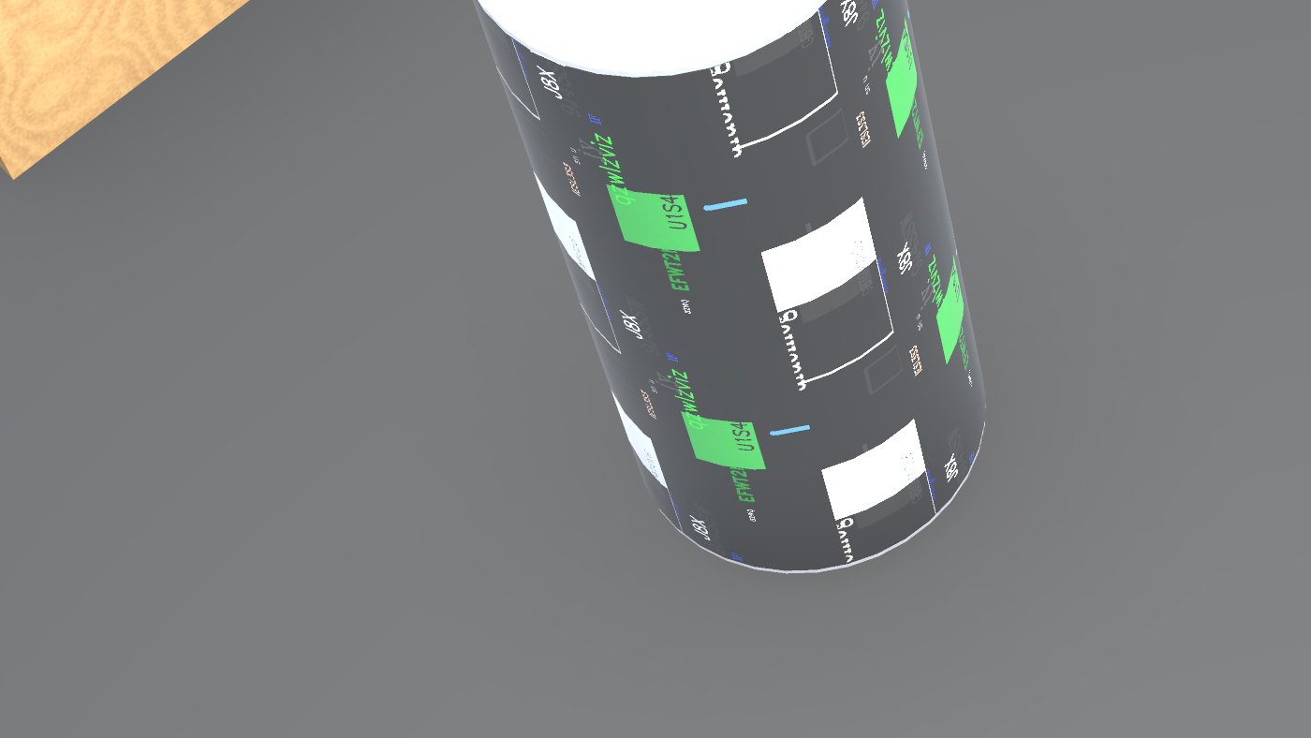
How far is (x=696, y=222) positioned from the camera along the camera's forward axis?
500 mm

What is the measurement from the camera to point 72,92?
64.3 centimetres

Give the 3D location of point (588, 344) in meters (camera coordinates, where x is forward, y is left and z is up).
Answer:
(0.611, 0.010, 0.004)

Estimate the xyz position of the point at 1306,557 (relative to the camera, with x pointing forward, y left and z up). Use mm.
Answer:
(570, -94, -27)

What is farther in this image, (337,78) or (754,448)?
(337,78)

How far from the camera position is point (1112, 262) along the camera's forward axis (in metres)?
0.602

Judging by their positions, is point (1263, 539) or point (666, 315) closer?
point (666, 315)

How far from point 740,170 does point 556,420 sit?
0.395 feet

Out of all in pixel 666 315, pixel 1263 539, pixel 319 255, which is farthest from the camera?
pixel 319 255

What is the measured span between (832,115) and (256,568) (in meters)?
0.150

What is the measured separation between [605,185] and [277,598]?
12.5 centimetres

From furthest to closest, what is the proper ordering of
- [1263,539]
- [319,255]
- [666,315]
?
1. [319,255]
2. [1263,539]
3. [666,315]

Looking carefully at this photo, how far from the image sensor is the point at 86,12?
24.93 inches

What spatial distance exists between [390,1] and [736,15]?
0.190 m

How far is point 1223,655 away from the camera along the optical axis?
0.564 metres

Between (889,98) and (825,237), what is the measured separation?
0.067ft

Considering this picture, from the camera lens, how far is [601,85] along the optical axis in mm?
477

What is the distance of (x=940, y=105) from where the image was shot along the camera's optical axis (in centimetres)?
62.2

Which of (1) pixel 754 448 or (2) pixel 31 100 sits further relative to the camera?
(2) pixel 31 100

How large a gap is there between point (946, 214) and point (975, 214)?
68 millimetres

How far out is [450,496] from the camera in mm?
600

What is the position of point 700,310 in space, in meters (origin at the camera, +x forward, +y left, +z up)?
(0.518, -0.006, 0.008)

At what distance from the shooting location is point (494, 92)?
0.639m
